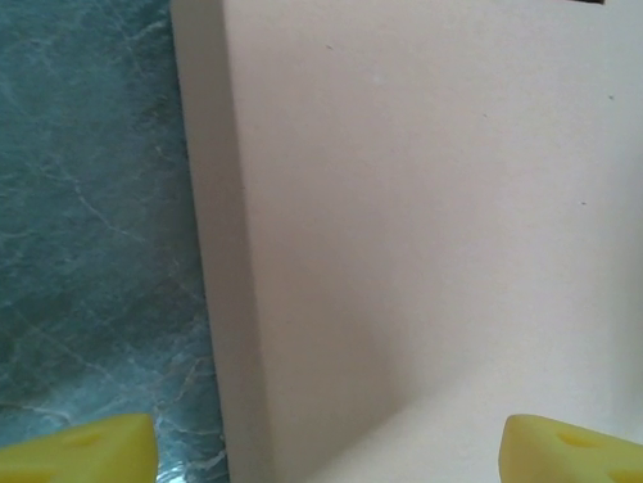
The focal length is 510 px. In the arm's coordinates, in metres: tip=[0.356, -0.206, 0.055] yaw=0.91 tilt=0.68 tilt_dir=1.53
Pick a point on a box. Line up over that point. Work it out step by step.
Box: pixel (430, 224)
Spot straight below the gripper: (320, 432)
Error right in the picture: about 0.027 m
Error up in the picture: about 0.039 m
Picture right, in the arm's axes = (cos(yaw), sin(yaw)) = (cos(0.91), sin(0.91)) = (0.614, 0.790)
Picture up, in the arm's axes = (-sin(yaw), cos(yaw)) = (-0.790, 0.614)
Move = error right * picture right + error up * picture up = 0.027 * (0.614, 0.790) + 0.039 * (-0.790, 0.614) = (-0.014, 0.045) m
New position = tip + move = (0.356, -0.206) + (-0.014, 0.045) = (0.342, -0.161) m
Distance to move = sqrt((-0.014)^2 + 0.045^2) = 0.047 m
Lined up before moving (within 0.02 m)? 0.047 >= 0.02, so no
